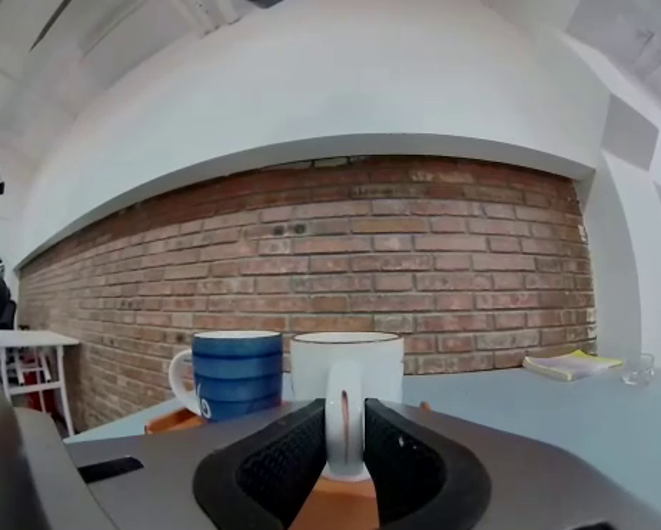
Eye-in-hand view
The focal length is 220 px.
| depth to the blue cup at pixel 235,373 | 12.9 centimeters |
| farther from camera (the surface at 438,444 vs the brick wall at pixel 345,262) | The brick wall at pixel 345,262 |
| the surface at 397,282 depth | 58.5 centimeters |
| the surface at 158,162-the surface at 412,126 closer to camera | The surface at 412,126 |
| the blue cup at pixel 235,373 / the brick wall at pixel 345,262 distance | 51.1 centimeters |
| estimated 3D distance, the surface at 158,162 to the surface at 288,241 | 63.5 centimeters |
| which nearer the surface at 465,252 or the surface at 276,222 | The surface at 465,252 |
